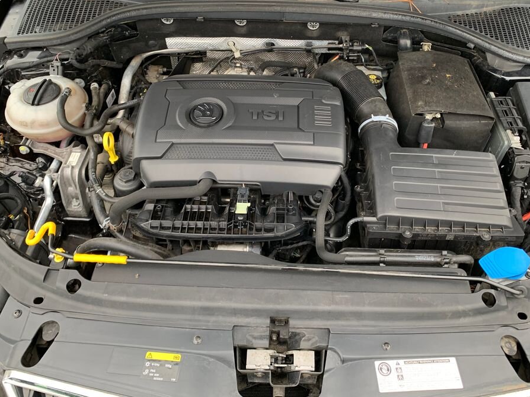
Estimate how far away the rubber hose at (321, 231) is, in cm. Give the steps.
Edge pixels: (325, 189), (341, 263)
Physical size ≈ 16.1 cm
Apparent size = √((341 - 325)² + (263 - 189)²) = 76 px
Focal length ≈ 460 px
Distance from the camera = focal length × physical size / apparent size = 460 × 16.1 / 76 = 97.4 cm
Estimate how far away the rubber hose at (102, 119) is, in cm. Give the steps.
Edge pixels: (61, 93), (139, 103)
Physical size ≈ 18.0 cm
Apparent size = √((139 - 61)² + (103 - 93)²) = 79 px
Distance from the camera = focal length × physical size / apparent size = 460 × 18.0 / 79 = 104.8 cm
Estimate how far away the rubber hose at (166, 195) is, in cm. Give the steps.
Edge pixels: (108, 219), (212, 179)
Physical size ≈ 24.4 cm
Apparent size = √((212 - 108)² + (219 - 179)²) = 111 px
Distance from the camera = focal length × physical size / apparent size = 460 × 24.4 / 111 = 101.1 cm
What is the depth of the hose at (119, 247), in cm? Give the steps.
Edge pixels: (76, 249), (161, 257)
Physical size ≈ 18.8 cm
Apparent size = √((161 - 76)² + (257 - 249)²) = 85 px
Distance from the camera = focal length × physical size / apparent size = 460 × 18.8 / 85 = 101.7 cm
